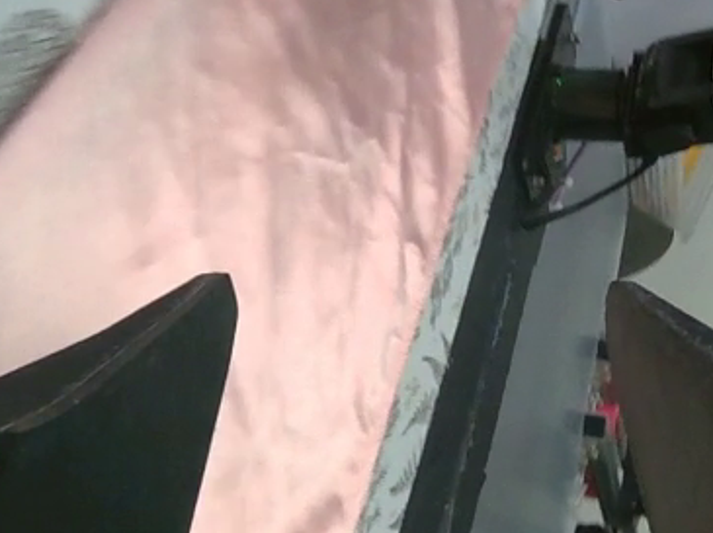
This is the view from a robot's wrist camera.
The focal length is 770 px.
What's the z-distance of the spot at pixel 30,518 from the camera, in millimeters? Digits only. 80
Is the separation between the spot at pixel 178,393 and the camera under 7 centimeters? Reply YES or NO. NO.
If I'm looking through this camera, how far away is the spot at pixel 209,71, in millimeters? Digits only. 244
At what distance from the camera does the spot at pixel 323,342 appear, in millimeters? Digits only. 326
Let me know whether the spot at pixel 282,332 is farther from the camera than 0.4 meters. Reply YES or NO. NO.
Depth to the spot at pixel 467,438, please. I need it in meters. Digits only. 0.514
